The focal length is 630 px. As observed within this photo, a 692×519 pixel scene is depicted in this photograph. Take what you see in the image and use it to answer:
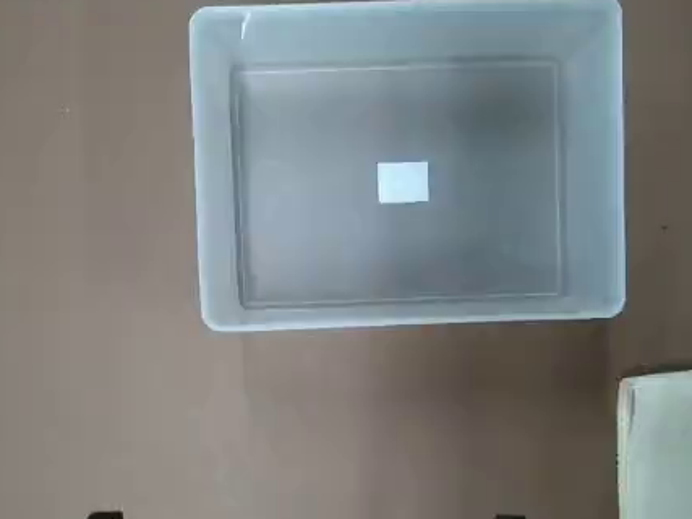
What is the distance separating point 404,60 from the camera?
1.895 feet

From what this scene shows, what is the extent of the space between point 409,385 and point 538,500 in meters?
0.16

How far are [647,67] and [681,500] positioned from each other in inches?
15.44

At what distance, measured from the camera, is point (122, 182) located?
0.58 meters

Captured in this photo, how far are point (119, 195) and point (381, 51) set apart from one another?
0.27 meters

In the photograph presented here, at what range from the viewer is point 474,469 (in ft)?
1.86

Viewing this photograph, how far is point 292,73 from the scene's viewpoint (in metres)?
0.58

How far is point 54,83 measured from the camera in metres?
0.58

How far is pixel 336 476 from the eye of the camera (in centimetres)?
56.6

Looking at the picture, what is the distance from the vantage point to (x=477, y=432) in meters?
0.57

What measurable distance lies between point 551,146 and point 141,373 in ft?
1.40

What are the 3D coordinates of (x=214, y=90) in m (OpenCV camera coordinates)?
(-0.108, -0.138, 0.532)

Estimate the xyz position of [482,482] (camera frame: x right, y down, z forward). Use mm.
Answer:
(126, 207, 566)

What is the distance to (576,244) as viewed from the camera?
1.829 feet

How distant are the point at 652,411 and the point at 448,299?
8.25 inches

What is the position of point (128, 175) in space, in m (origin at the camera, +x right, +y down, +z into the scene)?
(-0.196, -0.074, 0.576)

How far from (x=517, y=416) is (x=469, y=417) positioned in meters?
0.04

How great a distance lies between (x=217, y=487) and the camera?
56.6 centimetres
